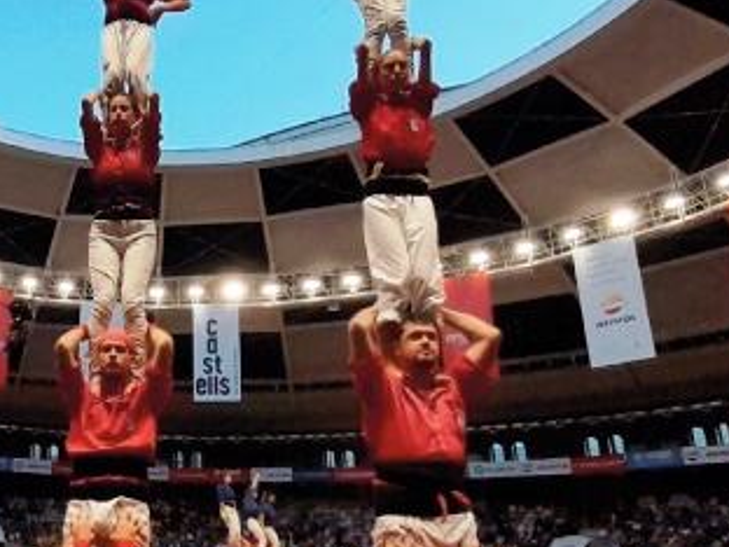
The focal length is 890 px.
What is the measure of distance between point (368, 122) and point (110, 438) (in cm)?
210

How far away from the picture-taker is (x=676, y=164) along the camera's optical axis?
64.9 ft

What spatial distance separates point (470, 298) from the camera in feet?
56.3

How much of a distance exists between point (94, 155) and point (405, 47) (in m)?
1.76

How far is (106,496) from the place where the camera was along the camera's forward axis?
4.19m

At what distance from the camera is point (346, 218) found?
21.7 meters

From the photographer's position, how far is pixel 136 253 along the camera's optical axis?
4762mm

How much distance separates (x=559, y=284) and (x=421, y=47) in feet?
61.2

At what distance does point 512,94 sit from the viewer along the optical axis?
18.4 metres

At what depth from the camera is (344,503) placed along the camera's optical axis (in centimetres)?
2762

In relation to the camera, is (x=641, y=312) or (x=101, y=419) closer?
(x=101, y=419)

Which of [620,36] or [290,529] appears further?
[290,529]

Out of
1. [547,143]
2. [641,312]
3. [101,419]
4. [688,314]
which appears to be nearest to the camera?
[101,419]

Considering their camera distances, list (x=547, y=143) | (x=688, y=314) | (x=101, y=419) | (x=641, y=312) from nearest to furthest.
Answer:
1. (x=101, y=419)
2. (x=641, y=312)
3. (x=547, y=143)
4. (x=688, y=314)

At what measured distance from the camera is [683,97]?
18314 mm

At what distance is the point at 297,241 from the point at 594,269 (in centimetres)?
745

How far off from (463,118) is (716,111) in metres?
4.17

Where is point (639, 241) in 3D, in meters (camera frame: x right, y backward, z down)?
(5.21, -20.67, -0.57)

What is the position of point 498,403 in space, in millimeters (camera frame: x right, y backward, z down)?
(3429, -26770, 3650)

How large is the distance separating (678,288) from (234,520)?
1387 cm

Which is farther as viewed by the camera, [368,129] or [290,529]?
[290,529]

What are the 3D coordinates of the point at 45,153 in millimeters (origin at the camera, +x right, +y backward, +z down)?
(-6765, -18326, -2659)

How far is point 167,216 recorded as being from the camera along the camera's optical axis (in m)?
20.7
